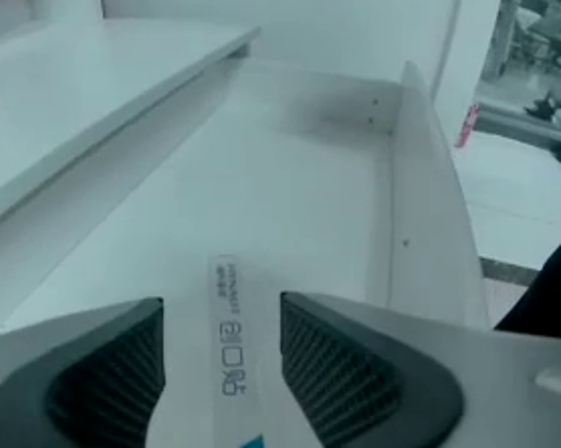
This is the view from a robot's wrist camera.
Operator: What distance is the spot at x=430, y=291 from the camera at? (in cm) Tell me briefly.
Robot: The distance from the camera to the spot at x=430, y=291 is 19 centimeters.
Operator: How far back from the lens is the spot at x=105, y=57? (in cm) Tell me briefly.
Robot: The spot at x=105, y=57 appears at a camera distance of 28 centimeters.
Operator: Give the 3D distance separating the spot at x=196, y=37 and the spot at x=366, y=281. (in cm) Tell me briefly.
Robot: The estimated distance from the spot at x=366, y=281 to the spot at x=196, y=37 is 38 centimeters.
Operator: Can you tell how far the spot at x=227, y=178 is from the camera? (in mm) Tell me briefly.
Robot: In this image, the depth of the spot at x=227, y=178 is roughly 358 millimeters.
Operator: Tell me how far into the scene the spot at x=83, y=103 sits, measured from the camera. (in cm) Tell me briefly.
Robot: The distance between the lens and the spot at x=83, y=103 is 20 centimeters.
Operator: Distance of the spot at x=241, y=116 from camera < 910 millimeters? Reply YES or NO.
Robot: YES.
